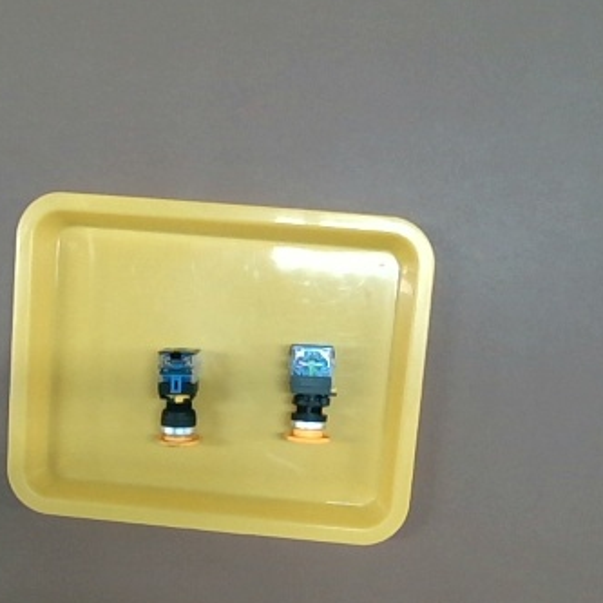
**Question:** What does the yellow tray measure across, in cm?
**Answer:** 33.0

